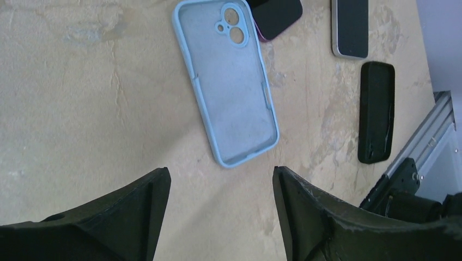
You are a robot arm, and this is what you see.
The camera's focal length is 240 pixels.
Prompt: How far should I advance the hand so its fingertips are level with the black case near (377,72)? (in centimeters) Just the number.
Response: 21.5

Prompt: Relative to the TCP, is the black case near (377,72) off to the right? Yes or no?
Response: yes

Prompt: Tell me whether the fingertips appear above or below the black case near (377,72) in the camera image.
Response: below

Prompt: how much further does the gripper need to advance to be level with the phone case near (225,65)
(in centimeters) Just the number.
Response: 11.4

